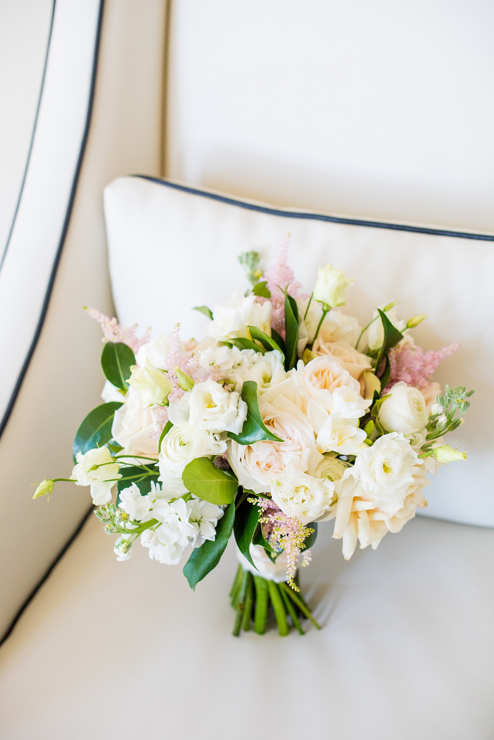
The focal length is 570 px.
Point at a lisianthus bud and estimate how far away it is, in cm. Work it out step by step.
Position in the image: (151, 385)
Edges: (135, 366), (166, 405)
Span in the image = sqrt((166 - 135)**2 + (405 - 366)**2) = 50 px
True span ~ 3.7 cm
Distance from the camera = focal length * true span / span in the image = 570 * 3.7 / 50 = 42.2 cm
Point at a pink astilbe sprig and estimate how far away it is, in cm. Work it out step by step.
Position in the image: (281, 283)
Edges: (278, 333), (288, 234)
Span in the image = sqrt((288 - 278)**2 + (333 - 234)**2) = 100 px
True span ~ 9.4 cm
Distance from the camera = focal length * true span / span in the image = 570 * 9.4 / 100 = 53.6 cm
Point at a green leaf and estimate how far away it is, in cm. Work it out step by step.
Position in the image: (209, 551)
Edges: (189, 584), (234, 504)
Span in the image = sqrt((234 - 189)**2 + (584 - 504)**2) = 92 px
True span ~ 7.5 cm
Distance from the camera = focal length * true span / span in the image = 570 * 7.5 / 92 = 46.5 cm
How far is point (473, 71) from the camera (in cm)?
60.1
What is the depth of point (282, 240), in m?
0.619
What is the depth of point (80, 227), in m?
0.677
